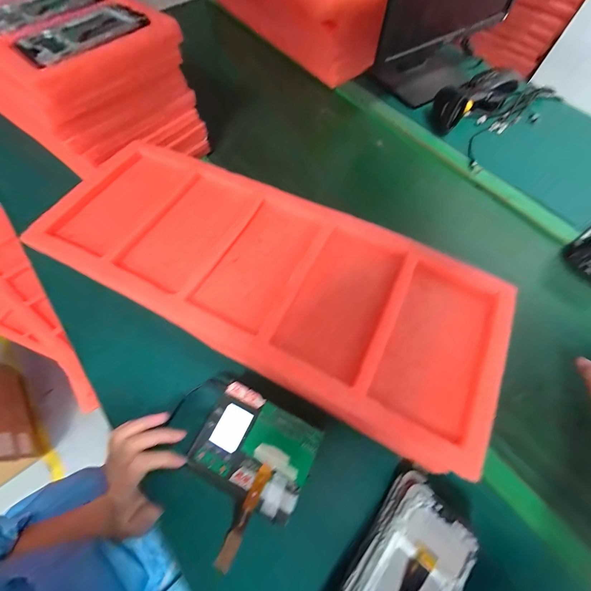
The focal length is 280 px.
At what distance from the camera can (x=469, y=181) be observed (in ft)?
1.70

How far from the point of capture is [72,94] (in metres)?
0.34

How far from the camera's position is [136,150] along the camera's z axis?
40.9 cm

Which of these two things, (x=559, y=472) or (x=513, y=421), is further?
(x=513, y=421)

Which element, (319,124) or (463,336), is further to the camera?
(319,124)

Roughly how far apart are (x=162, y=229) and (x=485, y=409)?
0.40m

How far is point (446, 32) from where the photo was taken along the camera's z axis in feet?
1.84

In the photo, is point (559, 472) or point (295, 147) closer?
point (559, 472)

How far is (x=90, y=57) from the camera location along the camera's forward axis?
0.33 metres

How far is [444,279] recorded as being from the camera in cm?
31.8

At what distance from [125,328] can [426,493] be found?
0.43 m

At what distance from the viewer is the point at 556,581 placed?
11.10 inches

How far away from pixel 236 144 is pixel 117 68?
9.76 inches

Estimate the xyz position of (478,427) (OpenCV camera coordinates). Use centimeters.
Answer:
(16.4, 11.7, 24.9)

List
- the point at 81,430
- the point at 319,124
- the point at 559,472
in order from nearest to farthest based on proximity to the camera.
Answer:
1. the point at 559,472
2. the point at 319,124
3. the point at 81,430

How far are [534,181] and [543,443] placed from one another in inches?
37.26

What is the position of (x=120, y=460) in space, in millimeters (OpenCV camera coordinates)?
(-173, 164, 277)

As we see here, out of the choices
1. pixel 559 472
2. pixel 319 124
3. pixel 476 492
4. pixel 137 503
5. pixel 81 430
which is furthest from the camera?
pixel 81 430

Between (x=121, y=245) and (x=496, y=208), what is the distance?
0.60m

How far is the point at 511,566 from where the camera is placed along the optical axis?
0.31 metres

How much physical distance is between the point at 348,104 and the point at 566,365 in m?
0.61

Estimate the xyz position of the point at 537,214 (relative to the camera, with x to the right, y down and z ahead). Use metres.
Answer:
(0.423, -0.143, 0.488)

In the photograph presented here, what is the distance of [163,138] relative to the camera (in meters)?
0.47
